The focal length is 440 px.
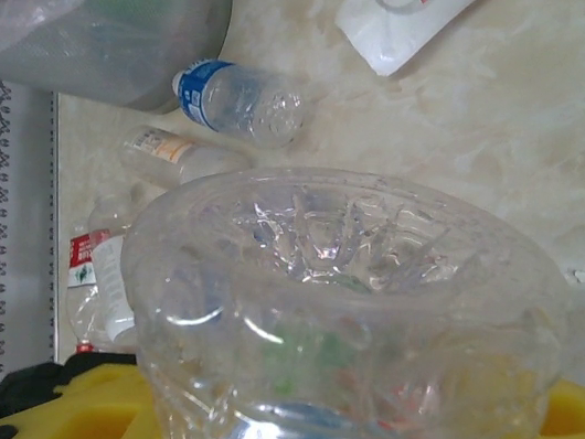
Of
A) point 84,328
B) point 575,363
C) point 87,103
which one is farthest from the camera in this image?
point 87,103

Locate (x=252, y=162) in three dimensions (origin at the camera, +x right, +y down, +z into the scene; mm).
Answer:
(-39, -56, 426)

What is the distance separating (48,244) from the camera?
0.756 metres

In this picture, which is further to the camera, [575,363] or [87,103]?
[87,103]

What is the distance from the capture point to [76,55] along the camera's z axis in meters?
0.388

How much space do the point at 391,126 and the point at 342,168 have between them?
5.3cm

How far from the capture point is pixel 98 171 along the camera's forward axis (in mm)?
609

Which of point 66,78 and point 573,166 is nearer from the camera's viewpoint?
point 573,166

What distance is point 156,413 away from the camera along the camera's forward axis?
0.228ft

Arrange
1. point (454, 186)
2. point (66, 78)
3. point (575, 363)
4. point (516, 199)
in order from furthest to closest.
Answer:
point (66, 78) > point (454, 186) > point (516, 199) > point (575, 363)

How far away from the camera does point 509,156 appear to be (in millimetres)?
279

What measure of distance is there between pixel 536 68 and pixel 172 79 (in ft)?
1.131

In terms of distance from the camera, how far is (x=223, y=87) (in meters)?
0.380

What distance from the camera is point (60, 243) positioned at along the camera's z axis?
66.7cm

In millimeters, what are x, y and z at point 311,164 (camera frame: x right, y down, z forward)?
(17, -48, 380)

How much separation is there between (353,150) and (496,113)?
112mm

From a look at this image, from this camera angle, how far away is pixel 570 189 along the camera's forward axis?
25.5 centimetres

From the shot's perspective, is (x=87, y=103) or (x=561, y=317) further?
(x=87, y=103)

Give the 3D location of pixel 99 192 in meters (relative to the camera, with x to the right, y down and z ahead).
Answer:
(-0.263, -0.037, 0.604)

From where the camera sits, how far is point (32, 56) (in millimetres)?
368

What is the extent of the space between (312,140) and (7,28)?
244 mm

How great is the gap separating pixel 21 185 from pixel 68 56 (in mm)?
447

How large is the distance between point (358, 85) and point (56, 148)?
55.9cm
